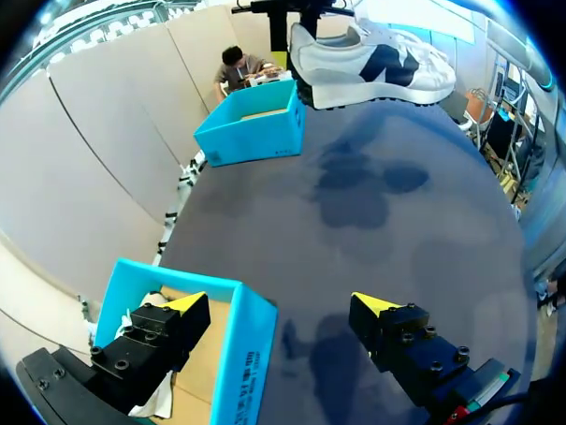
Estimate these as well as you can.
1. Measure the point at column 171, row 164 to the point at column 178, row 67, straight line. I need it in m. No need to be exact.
1.21 meters.
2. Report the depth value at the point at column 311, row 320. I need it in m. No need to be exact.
0.28 meters.
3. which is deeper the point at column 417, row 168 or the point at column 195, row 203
The point at column 195, row 203.
